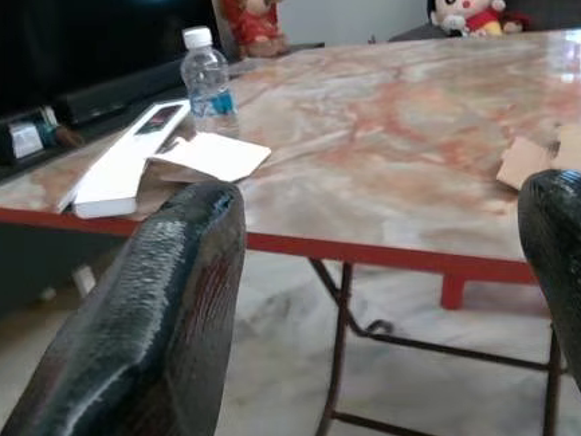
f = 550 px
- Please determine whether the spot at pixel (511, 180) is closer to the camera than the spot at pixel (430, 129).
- Yes
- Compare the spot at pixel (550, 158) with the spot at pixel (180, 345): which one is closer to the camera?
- The spot at pixel (180, 345)
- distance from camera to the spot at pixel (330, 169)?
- 21.4 inches
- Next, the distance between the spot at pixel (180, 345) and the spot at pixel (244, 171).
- 19.9 inches
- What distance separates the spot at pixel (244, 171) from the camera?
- 22.1 inches
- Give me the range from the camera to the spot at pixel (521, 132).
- 21.8 inches
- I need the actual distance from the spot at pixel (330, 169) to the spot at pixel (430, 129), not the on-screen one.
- 5.6 inches
